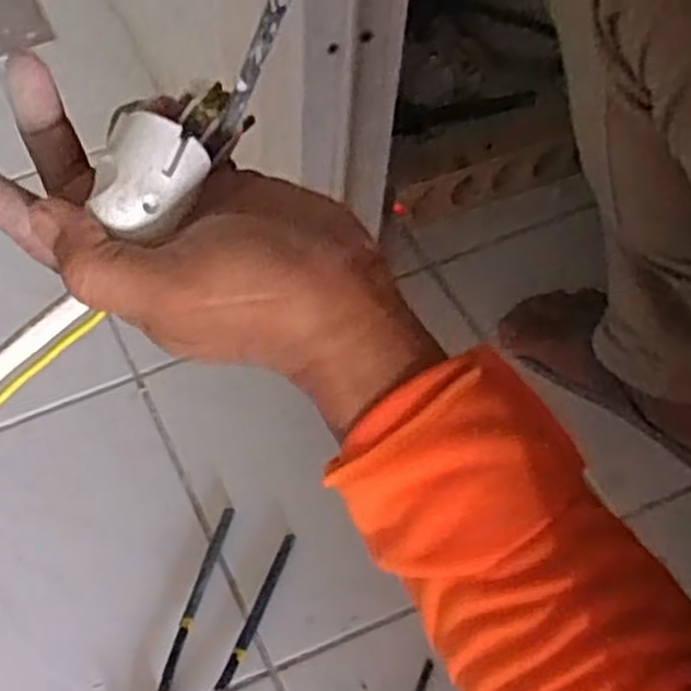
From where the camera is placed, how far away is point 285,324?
273 mm

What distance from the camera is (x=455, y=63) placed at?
97.4 cm

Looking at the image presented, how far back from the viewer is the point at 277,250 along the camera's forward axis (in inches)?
10.59

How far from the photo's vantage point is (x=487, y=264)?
856mm

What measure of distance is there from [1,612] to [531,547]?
0.483m

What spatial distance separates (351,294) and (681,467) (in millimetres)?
525

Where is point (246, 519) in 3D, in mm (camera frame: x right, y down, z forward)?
(-83, 145, 647)

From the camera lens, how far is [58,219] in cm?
27.2

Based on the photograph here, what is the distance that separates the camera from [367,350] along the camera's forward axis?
28.6cm

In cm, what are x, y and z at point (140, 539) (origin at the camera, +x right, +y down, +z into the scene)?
(-17.2, 16.3, 64.3)

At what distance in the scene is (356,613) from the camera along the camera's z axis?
61.2 centimetres

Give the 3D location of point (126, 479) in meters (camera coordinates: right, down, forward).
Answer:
(-0.190, 0.117, 0.671)

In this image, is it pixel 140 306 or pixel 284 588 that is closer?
pixel 140 306

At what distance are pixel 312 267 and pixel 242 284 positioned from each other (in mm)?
24

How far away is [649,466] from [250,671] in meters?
0.380

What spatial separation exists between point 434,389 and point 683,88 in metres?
0.244

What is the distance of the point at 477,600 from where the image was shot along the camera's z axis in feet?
0.913

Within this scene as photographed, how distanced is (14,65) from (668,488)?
1.961ft

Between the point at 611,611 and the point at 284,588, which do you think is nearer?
the point at 611,611

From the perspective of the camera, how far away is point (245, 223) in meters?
0.281
